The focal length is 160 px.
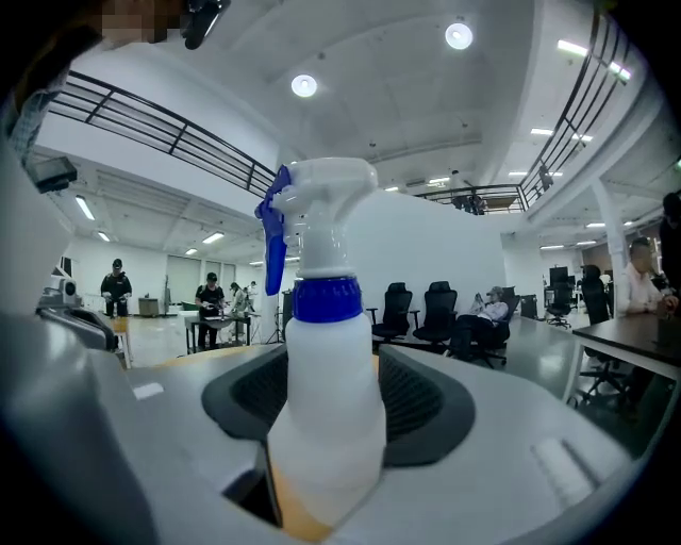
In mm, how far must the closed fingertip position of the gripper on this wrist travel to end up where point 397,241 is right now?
2655

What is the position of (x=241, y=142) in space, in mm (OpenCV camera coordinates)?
(-1950, -2473, 2352)

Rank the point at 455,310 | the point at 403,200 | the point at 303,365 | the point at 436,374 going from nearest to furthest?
the point at 436,374 < the point at 303,365 < the point at 455,310 < the point at 403,200

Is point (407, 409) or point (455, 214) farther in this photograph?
point (455, 214)

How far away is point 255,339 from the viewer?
2637 millimetres

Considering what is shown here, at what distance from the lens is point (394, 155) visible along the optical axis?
14.606 ft

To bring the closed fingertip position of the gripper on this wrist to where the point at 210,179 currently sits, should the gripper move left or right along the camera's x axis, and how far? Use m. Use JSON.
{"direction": "left", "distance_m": 1.954}

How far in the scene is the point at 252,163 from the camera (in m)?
2.440

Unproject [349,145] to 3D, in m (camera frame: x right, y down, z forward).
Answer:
(0.270, -3.708, 4.138)

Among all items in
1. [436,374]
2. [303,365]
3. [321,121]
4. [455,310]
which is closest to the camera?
[436,374]

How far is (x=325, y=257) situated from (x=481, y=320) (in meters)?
2.134

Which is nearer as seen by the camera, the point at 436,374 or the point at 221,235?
the point at 436,374

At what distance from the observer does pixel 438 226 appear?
229.8 cm

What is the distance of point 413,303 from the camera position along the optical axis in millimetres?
2321

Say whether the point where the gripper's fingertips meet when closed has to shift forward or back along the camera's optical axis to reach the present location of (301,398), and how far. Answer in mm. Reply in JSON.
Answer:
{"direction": "back", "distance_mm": 29}

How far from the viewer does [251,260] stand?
4915mm

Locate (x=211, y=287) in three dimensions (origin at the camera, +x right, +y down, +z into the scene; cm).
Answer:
(-214.9, 32.8, 223.3)

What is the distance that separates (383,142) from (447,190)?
2.330m

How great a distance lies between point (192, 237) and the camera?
334.9 centimetres

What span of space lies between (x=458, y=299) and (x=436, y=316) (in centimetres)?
44.1

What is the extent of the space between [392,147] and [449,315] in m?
4.930

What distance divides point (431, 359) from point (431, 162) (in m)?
6.271

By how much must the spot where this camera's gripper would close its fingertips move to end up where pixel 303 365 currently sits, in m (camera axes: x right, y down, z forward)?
(-0.013, 0.000, -0.028)

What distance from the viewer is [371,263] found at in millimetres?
2658

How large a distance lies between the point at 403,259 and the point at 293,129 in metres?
4.073

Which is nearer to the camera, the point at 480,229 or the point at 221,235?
the point at 480,229

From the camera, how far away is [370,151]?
4360mm
